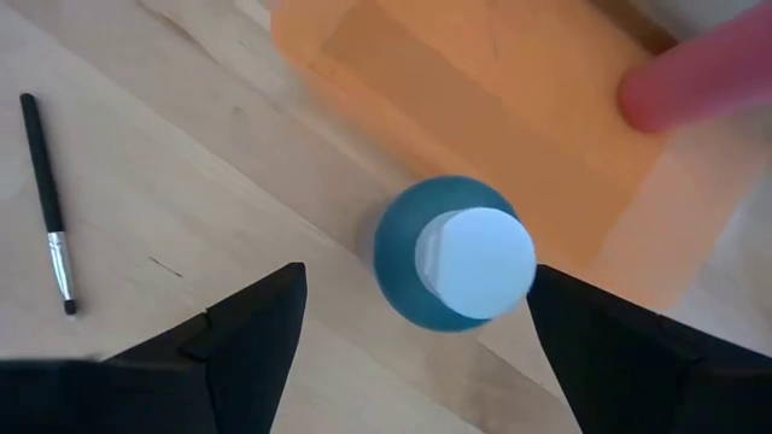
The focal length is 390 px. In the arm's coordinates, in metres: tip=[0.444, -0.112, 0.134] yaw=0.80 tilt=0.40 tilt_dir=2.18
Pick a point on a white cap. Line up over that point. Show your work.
White cap: at (475, 262)
Spot straight below the gripper: (421, 281)
Offset right in the image ≈ 0.010 m
Offset up in the image ≈ 0.007 m
Image right, in the arm's axes = (cos(yaw), sin(yaw)) = (cos(0.80), sin(0.80)) = (0.697, 0.717)
Image up, in the arm's axes = (-sin(yaw), cos(yaw)) = (-0.717, 0.697)
Move = offset right * image right + offset up * image up = 0.010 * (0.697, 0.717) + 0.007 * (-0.717, 0.697) = (0.002, 0.012) m
Target = tip + move = (0.444, -0.112) + (0.002, 0.012) = (0.446, -0.100) m
Length of the move = sqrt(0.002^2 + 0.012^2) = 0.012 m
Lined up already (within 0.02 m)? 0.012 < 0.02, so yes
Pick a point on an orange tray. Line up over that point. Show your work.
Orange tray: at (484, 109)
Spot straight below the gripper: (421, 281)
Offset right in the image ≈ 0.069 m
Offset up in the image ≈ 0.095 m
Image right, in the arm's axes = (cos(yaw), sin(yaw)) = (cos(0.80), sin(0.80)) = (0.697, 0.717)
Image up, in the arm's axes = (-sin(yaw), cos(yaw)) = (-0.717, 0.697)
Move = offset right * image right + offset up * image up = 0.069 * (0.697, 0.717) + 0.095 * (-0.717, 0.697) = (-0.020, 0.116) m
Target = tip + move = (0.444, -0.112) + (-0.020, 0.116) = (0.424, 0.004) m
Length of the move = sqrt((-0.020)^2 + 0.116^2) = 0.118 m
Lined up already (within 0.02 m)? 0.118 >= 0.02, so no
